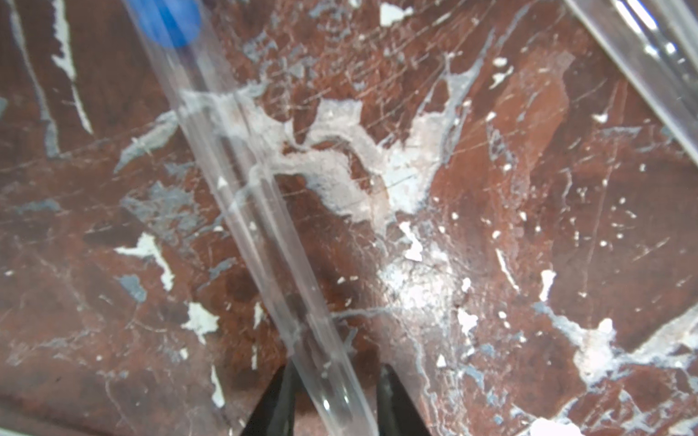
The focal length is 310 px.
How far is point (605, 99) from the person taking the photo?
0.091 meters

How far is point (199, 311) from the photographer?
8.9 cm

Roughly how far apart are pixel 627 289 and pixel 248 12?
0.141m

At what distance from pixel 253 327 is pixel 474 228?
0.236 feet

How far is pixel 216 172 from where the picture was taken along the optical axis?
0.080m

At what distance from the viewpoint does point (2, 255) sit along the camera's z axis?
7.7cm

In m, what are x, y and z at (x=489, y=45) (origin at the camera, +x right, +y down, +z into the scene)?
(0.038, -0.043, 0.083)

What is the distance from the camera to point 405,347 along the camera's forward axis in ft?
0.332

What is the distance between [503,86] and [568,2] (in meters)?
0.026

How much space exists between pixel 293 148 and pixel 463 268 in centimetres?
6.1

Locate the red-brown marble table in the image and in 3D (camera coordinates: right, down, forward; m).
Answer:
[561, 219], at (0.065, 0.000, 0.098)

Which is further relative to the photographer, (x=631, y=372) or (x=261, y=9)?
(x=631, y=372)

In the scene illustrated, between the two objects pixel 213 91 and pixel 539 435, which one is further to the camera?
pixel 539 435

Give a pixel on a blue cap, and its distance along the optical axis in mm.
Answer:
(162, 3), 64 mm

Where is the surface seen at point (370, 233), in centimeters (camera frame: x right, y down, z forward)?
(0.6, 0.4, 9.0)

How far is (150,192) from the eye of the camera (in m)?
0.079

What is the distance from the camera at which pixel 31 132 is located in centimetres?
7.2

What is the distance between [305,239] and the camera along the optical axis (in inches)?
3.47
